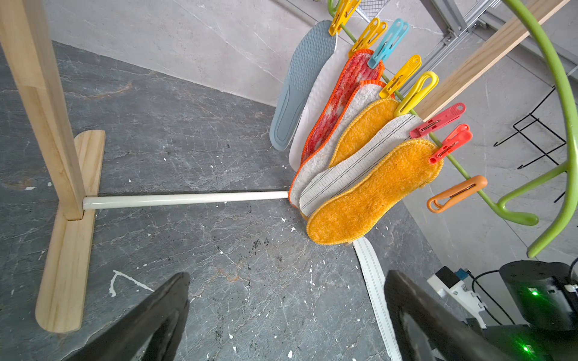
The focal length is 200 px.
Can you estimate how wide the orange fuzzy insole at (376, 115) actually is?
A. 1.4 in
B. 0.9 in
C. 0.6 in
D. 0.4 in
A
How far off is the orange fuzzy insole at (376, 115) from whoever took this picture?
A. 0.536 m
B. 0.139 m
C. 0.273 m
C
